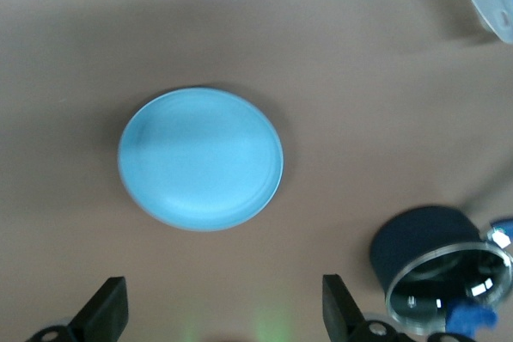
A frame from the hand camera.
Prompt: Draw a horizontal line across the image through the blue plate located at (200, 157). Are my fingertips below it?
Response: Yes.

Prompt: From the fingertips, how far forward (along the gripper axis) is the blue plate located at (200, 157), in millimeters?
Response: Around 264 millimeters forward.

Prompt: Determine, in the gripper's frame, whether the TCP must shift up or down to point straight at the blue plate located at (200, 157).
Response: Go up.

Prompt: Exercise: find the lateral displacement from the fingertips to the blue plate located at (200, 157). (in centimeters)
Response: About 5 centimeters left, I think.

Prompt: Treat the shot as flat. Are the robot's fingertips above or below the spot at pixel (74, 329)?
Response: The robot's fingertips appear above the spot at pixel (74, 329) in the shot.

